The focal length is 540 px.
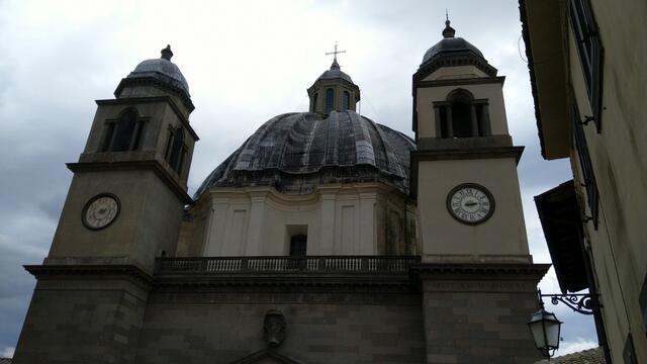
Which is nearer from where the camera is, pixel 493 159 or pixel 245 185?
pixel 493 159

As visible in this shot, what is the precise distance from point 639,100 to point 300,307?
16.7 meters

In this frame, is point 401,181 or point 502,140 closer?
point 502,140

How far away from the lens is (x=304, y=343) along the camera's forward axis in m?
19.0

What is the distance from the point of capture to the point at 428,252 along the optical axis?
61.2ft

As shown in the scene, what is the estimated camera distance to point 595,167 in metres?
6.81

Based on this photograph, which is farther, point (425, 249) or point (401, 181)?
point (401, 181)

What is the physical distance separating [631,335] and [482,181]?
13.4 m

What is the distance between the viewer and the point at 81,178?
880 inches

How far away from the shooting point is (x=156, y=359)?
19406 mm

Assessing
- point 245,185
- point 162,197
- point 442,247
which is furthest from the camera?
point 245,185

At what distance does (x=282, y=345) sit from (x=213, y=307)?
3078 millimetres

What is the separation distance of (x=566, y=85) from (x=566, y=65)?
2.50 ft

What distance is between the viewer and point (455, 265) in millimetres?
17922

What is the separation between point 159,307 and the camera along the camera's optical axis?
20.5 m

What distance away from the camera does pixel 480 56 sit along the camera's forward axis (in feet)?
79.3

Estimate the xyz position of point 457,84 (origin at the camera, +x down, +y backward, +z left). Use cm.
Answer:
(-406, -2248, -557)

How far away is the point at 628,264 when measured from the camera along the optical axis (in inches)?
233

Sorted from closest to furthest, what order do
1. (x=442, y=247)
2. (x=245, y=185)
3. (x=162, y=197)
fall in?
1. (x=442, y=247)
2. (x=162, y=197)
3. (x=245, y=185)

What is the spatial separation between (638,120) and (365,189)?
70.5 feet

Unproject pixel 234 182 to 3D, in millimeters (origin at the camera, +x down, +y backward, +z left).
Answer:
(26, -27453, 4542)

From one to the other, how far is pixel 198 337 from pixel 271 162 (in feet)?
37.1

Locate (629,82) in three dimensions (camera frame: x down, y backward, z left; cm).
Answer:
(-79, -430, -243)
